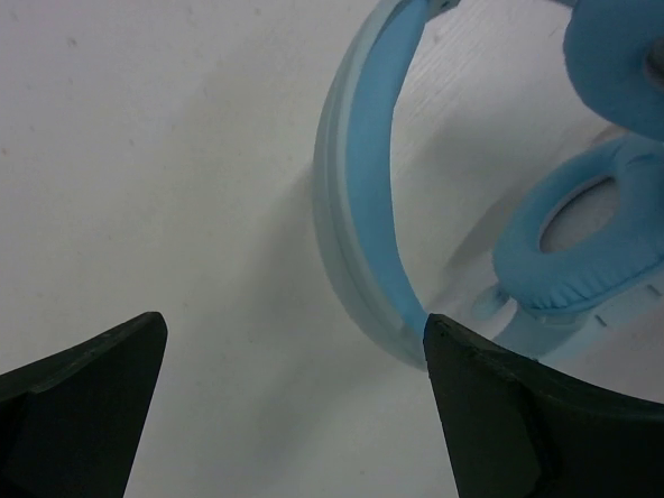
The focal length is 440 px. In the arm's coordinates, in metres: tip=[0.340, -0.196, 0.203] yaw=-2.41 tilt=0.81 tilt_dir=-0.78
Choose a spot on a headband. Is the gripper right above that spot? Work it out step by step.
Headband: at (357, 202)
Spot straight below the gripper: (313, 273)
Offset right in the picture ≈ 0.024 m
Offset up in the picture ≈ 0.040 m
Picture right, in the arm's axes = (cos(yaw), sin(yaw)) = (cos(-2.41), sin(-2.41)) = (-0.744, -0.668)
Picture up, in the arm's axes = (-sin(yaw), cos(yaw)) = (0.668, -0.744)
Move = offset right · picture right + offset up · picture up = 0.024 · (-0.744, -0.668) + 0.040 · (0.668, -0.744) = (0.009, -0.046) m
Target = tip + move = (0.340, -0.196) + (0.009, -0.046) = (0.349, -0.242) m
Distance to move = √(0.009² + (-0.046)²) = 0.047 m
Lined up (within 0.02 m)? 0.047 ≥ 0.02, so no
